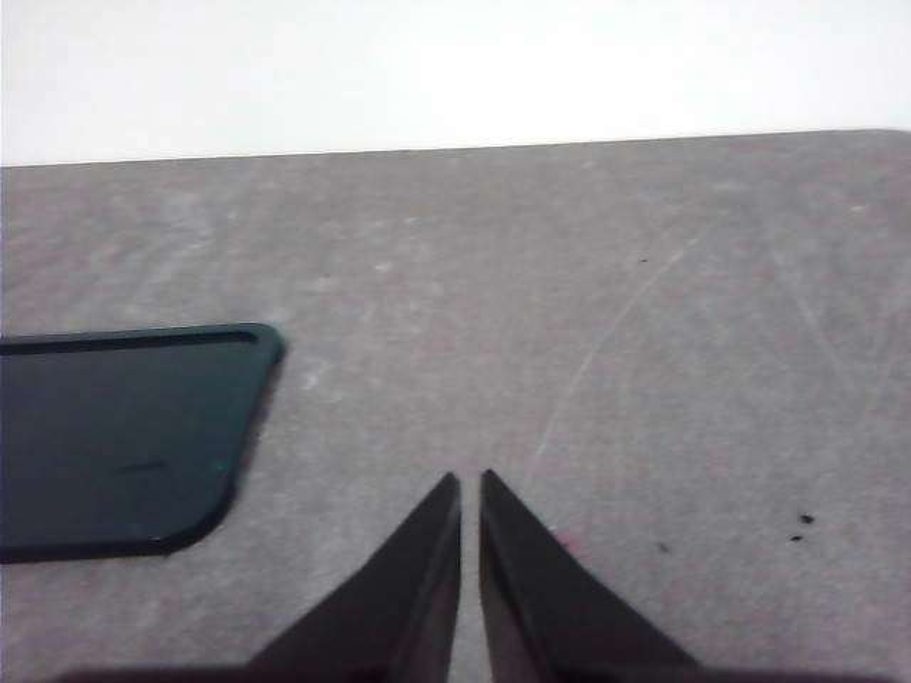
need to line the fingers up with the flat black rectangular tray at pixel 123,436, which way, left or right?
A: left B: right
A

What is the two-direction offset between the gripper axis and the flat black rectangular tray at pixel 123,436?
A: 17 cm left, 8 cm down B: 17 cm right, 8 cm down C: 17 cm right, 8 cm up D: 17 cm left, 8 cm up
A

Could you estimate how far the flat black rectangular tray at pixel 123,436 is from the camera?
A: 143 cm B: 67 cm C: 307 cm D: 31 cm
D

